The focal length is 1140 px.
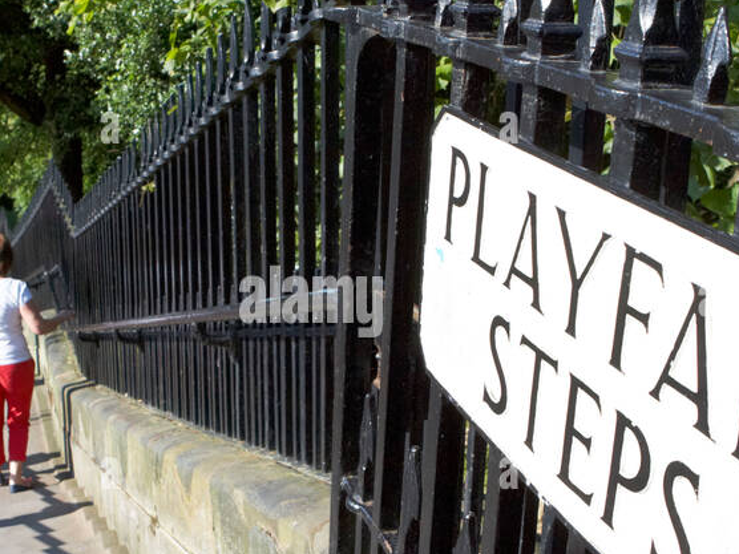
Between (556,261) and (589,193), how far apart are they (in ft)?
0.43

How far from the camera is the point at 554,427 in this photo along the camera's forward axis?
1.56 meters

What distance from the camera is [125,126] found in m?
9.30

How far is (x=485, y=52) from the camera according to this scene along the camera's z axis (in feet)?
5.77

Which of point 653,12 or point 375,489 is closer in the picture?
point 653,12

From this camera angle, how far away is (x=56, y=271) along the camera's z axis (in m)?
8.98

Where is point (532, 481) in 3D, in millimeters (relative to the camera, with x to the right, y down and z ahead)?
(229, 290, 1608)

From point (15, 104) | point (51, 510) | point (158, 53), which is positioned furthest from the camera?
point (15, 104)

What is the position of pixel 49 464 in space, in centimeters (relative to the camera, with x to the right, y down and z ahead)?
(-243, 142, 848)

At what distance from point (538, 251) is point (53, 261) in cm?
809

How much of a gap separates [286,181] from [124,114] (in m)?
6.20

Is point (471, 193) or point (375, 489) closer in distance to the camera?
point (471, 193)

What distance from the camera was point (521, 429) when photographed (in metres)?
1.65

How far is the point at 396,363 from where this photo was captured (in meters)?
2.28

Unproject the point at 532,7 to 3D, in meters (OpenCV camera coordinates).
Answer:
(0.24, -0.40, 1.77)

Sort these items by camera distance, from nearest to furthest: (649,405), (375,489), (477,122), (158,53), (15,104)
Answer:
(649,405) < (477,122) < (375,489) < (158,53) < (15,104)

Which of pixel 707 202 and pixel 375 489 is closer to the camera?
pixel 375 489

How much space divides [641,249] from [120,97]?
308 inches

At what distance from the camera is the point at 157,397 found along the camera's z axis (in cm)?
575

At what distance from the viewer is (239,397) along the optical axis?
4.12 m

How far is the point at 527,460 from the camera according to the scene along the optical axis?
5.33 ft

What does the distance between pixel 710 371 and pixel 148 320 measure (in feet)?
13.7

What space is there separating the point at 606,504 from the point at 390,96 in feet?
4.06
